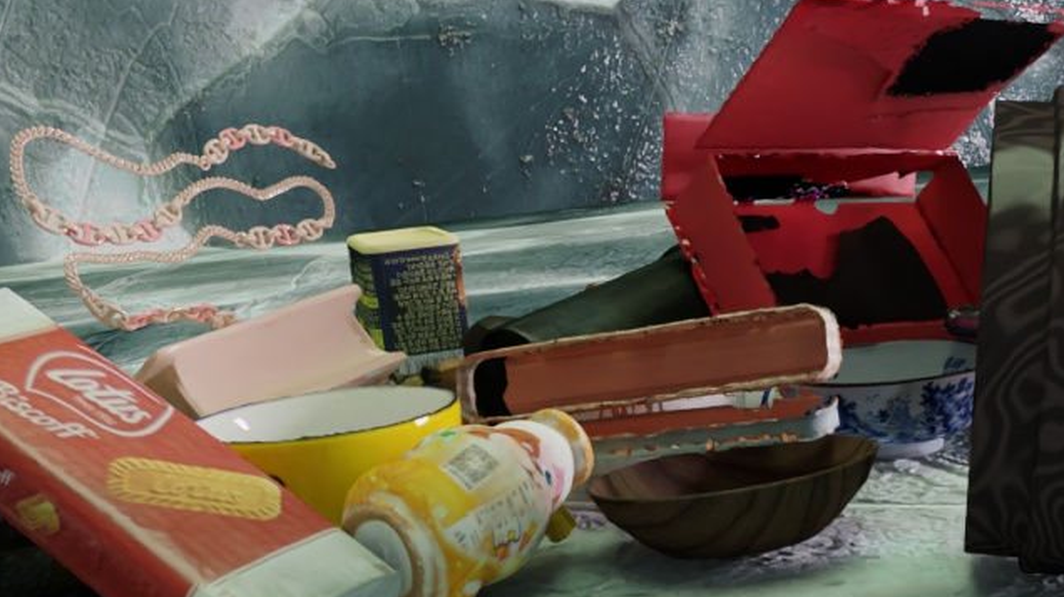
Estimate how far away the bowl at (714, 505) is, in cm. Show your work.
Opposite edges: (587, 492), (876, 455)
Physical size ≈ 11.9 cm
Size in pixels = √((876 - 587)² + (492 - 455)²) = 291 px
Focal length ≈ 1540 px
Distance from the camera = focal length · physical size / size in pixels = 1540 · 11.9 / 291 = 63.0 cm
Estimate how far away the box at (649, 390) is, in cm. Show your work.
Opposite edges: (464, 417), (842, 359)
Physical size ≈ 17.1 cm
Size in pixels = √((842 - 464)² + (417 - 359)²) = 382 px
Distance from the camera = focal length · physical size / size in pixels = 1540 · 17.1 / 382 = 68.9 cm
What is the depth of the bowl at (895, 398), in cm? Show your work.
Opposite edges: (816, 388), (974, 388)
Physical size ≈ 7.9 cm
Size in pixels = 974 - 816 = 158 px
Distance from the camera = focal length · physical size / size in pixels = 1540 · 7.9 / 158 = 77.0 cm
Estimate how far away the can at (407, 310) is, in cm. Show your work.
Opposite edges: (398, 228), (418, 373)
Physical size ≈ 10.5 cm
Size in pixels = √((418 - 398)² + (373 - 228)²) = 146 px
Distance from the camera = focal length · physical size / size in pixels = 1540 · 10.5 / 146 = 110.8 cm
